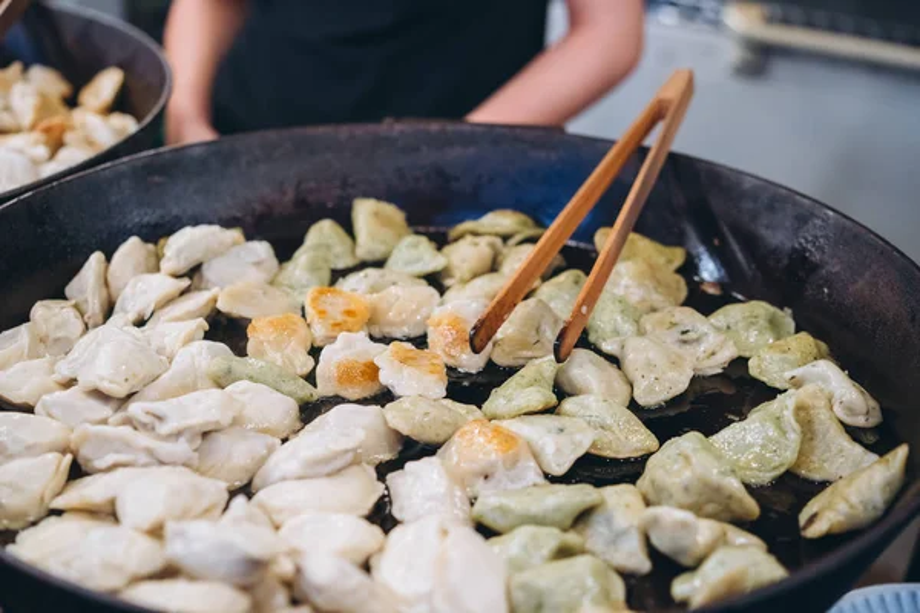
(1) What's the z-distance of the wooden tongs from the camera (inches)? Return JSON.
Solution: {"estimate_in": 37.3}
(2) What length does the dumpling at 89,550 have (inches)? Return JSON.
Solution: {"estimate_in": 3.1}
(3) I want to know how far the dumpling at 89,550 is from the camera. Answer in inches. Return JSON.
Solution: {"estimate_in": 28.1}
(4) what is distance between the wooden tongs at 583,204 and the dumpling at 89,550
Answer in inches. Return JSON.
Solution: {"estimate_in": 15.9}
